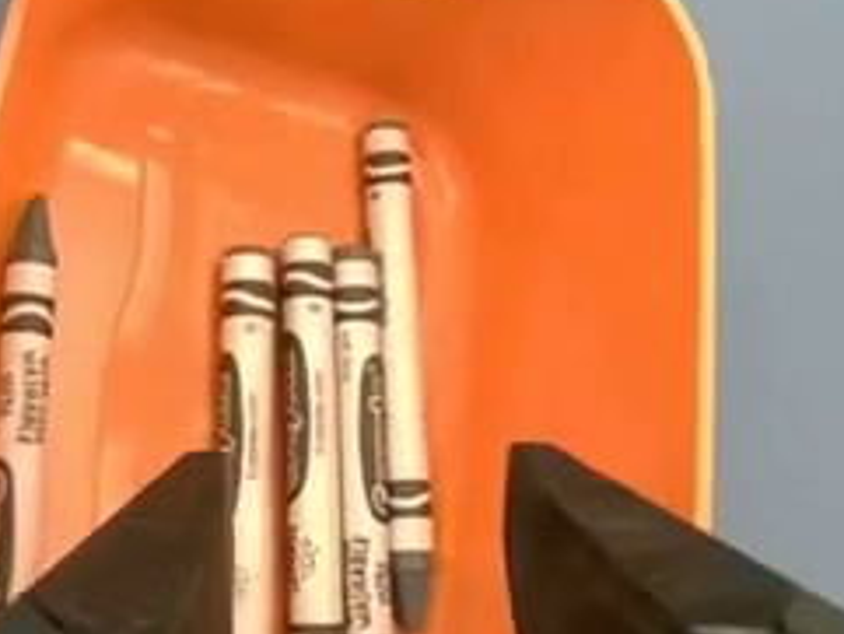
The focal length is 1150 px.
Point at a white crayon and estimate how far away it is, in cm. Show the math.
Location: (386, 152)
Edges: (384, 123), (415, 627)
Size in the image = sqrt((415 - 384)^2 + (627 - 123)^2) = 505 px
Actual size: about 8.9 cm
Distance = focal length * actual size / size in the image = 1150 * 8.9 / 505 = 20.3 cm
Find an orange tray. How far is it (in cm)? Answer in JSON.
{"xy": [208, 50], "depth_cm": 20.5}
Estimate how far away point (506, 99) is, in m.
0.20
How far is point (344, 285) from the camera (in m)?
0.20
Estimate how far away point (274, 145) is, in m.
0.21
